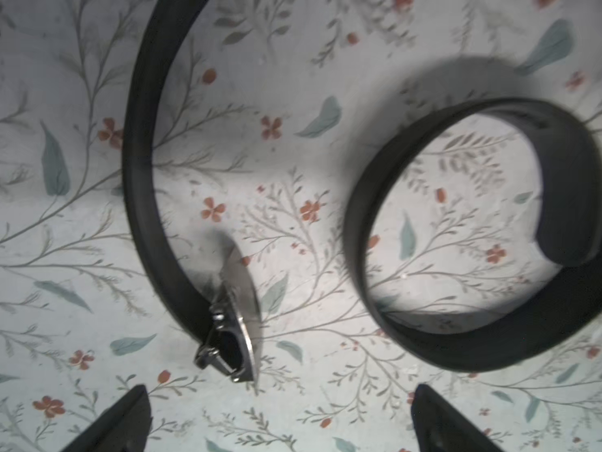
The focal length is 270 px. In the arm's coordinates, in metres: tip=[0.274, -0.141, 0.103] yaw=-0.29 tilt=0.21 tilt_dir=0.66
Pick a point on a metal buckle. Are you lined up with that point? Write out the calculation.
Metal buckle: pixel (232, 322)
Going straight down, the gripper lands at: (263, 283)
Gap right in the picture ~ -0.018 m
Gap up in the picture ~ 0.000 m
Picture right, in the arm's axes = (cos(yaw), sin(yaw)) = (cos(-0.29), sin(-0.29)) = (0.958, -0.286)
Picture up, in the arm's axes = (-sin(yaw), cos(yaw)) = (0.286, 0.958)
Move = gap right * picture right + gap up * picture up = -0.018 * (0.958, -0.286) + 0.000 * (0.286, 0.958) = (-0.017, 0.005) m
Target = tip + move = (0.274, -0.141) + (-0.017, 0.005) = (0.257, -0.136) m
Distance to move = sqrt((-0.017)**2 + 0.005**2) = 0.018 m
Lined up (within 0.02 m)? 0.018 < 0.02, so yes
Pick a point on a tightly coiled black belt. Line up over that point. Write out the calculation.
Tightly coiled black belt: pixel (586, 239)
Going straight down, the gripper lands at: (263, 283)
Gap right in the picture ~ 0.192 m
Gap up in the picture ~ 0.029 m
Picture right, in the arm's axes = (cos(yaw), sin(yaw)) = (cos(-0.29), sin(-0.29)) = (0.958, -0.286)
Picture up, in the arm's axes = (-sin(yaw), cos(yaw)) = (0.286, 0.958)
Move = gap right * picture right + gap up * picture up = 0.192 * (0.958, -0.286) + 0.029 * (0.286, 0.958) = (0.192, -0.027) m
Target = tip + move = (0.274, -0.141) + (0.192, -0.027) = (0.466, -0.168) m
Distance to move = sqrt(0.192**2 + (-0.027)**2) = 0.194 m
Lined up before the move (within 0.02 m)? 0.194 >= 0.02, so no
